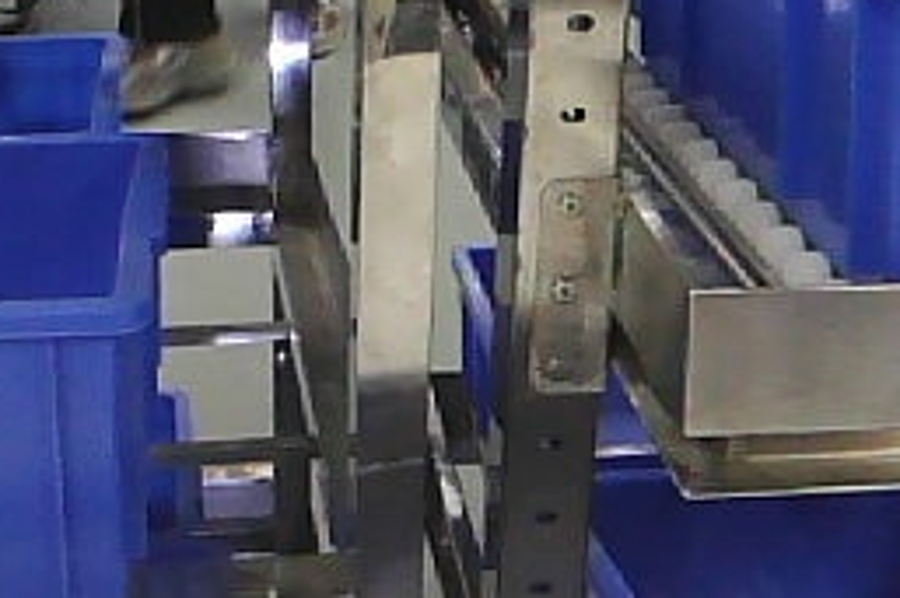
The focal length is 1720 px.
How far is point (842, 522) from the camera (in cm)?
140.6
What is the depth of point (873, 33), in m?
0.756
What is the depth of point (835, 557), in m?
1.427
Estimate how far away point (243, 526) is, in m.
1.833
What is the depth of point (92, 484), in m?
0.874
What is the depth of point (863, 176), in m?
0.780
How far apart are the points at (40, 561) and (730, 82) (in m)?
0.464
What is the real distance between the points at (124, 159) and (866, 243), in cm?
54.3
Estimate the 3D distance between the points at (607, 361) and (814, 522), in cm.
58.3
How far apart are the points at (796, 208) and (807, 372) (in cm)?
12.9
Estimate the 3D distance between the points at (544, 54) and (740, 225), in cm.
16.3
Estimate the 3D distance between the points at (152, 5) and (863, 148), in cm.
208.4
